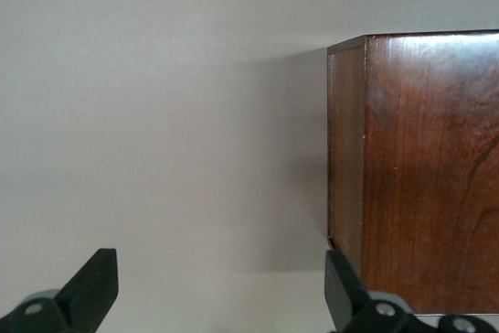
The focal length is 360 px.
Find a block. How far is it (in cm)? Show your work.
Pixel: (429, 110)
Edges: (430, 33), (430, 312)
Apparent size = 312 − 33 = 279 px
Physical size ≈ 33.6 cm
Depth = focal length × physical size / apparent size = 360 × 33.6 / 279 = 43.4 cm
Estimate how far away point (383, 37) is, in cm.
38.4
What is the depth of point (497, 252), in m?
0.420
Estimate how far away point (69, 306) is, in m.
0.116
